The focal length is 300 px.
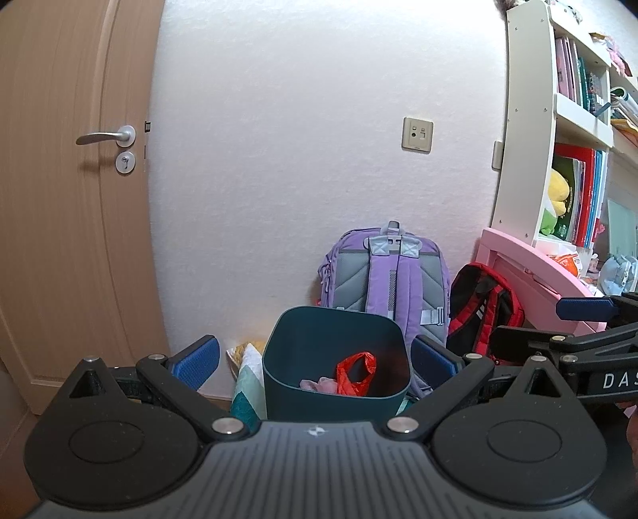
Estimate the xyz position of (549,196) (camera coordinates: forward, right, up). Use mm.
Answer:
(577, 596, 178)

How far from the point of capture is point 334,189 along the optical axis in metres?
0.74

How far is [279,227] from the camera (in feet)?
2.52

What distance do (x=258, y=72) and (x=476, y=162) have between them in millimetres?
624

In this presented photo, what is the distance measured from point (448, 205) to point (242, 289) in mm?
625

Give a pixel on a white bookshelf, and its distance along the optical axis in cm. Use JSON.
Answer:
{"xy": [522, 119], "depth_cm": 58.2}

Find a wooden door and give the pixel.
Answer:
(60, 199)

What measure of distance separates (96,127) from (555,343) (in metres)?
0.82

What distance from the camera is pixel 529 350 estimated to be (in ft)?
0.40

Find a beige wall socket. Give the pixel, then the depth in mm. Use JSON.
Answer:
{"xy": [417, 134], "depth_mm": 686}

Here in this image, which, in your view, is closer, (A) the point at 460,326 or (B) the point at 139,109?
(B) the point at 139,109

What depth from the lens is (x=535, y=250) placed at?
0.55 meters

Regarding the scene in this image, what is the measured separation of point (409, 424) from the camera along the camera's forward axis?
0.06m

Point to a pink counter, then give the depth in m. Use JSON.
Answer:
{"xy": [526, 260], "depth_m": 0.574}

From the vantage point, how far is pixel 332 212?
759 millimetres

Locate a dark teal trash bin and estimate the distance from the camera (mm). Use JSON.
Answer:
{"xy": [335, 359], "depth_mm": 586}

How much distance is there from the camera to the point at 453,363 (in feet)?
0.32

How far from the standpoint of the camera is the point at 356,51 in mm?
598

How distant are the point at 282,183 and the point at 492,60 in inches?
28.08

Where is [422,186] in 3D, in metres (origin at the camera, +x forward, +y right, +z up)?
(0.740, 0.284, 0.211)

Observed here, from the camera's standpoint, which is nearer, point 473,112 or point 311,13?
point 311,13

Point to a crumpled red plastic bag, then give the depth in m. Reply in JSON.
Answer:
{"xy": [354, 373], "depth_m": 0.580}

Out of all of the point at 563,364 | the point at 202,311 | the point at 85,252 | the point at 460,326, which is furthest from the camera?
the point at 202,311
